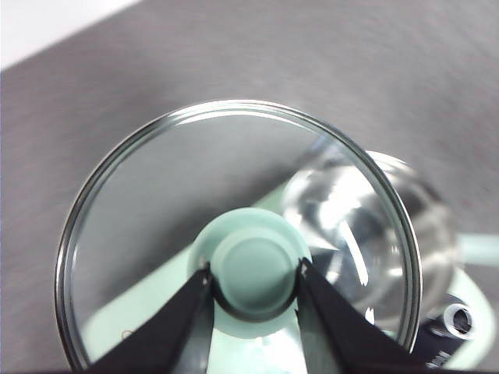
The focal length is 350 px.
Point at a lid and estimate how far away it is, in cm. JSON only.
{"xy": [150, 220], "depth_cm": 41.6}
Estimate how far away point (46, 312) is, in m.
0.398
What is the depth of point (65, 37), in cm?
51.9
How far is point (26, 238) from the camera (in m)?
0.423
